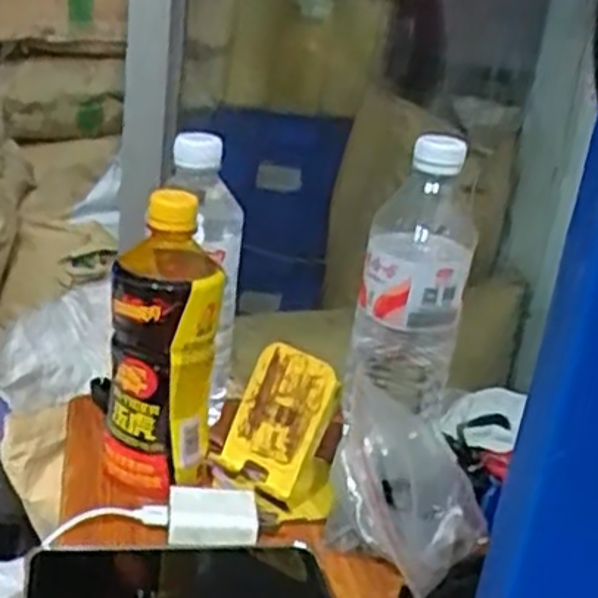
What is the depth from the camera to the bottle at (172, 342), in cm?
59.4
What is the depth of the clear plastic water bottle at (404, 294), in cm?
63.8
